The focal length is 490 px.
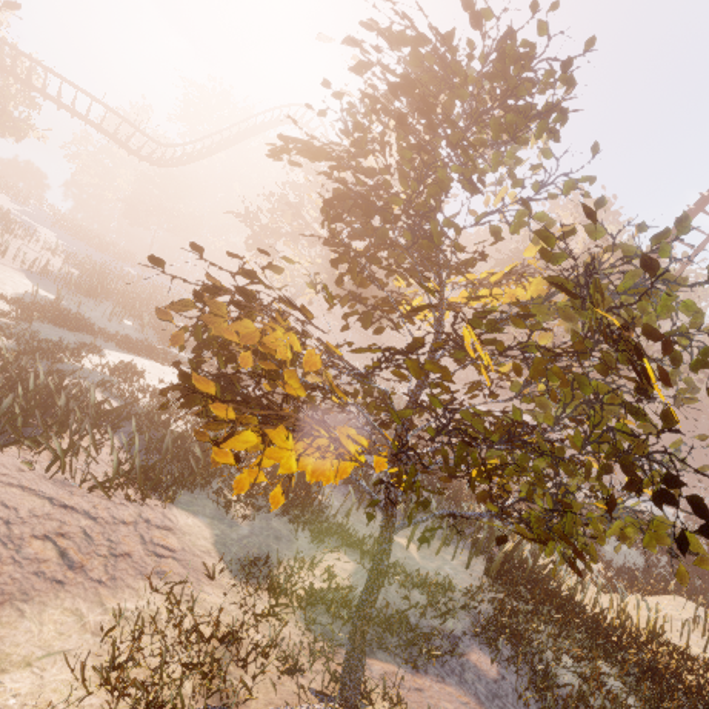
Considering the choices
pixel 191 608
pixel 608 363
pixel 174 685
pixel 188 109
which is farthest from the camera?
pixel 188 109

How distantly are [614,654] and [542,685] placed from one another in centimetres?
524

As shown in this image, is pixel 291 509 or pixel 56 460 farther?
pixel 291 509

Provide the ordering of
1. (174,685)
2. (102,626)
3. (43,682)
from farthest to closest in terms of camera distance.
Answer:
(102,626)
(174,685)
(43,682)

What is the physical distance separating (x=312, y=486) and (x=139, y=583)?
6.21 meters

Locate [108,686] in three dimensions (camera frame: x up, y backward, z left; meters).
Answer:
(-3.25, -4.72, 2.44)

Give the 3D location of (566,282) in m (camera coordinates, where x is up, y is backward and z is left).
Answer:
(0.58, -4.03, -1.64)

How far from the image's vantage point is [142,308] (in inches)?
1068

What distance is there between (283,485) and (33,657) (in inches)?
286

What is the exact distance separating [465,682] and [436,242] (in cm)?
652

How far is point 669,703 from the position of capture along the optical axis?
10.6 metres

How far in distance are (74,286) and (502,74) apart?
26.6 metres

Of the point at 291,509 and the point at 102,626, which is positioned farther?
the point at 291,509

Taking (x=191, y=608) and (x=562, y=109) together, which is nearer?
(x=562, y=109)

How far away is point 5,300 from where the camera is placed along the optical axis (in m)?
18.2

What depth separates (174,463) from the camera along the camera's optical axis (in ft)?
36.0

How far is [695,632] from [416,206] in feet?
54.7

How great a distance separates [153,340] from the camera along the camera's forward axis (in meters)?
24.0

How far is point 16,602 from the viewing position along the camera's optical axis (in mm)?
5434

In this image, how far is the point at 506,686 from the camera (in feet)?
25.8

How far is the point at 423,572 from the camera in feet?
36.3

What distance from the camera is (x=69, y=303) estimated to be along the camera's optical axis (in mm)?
22014

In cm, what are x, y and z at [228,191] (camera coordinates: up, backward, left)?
(2063, -6005, 1610)
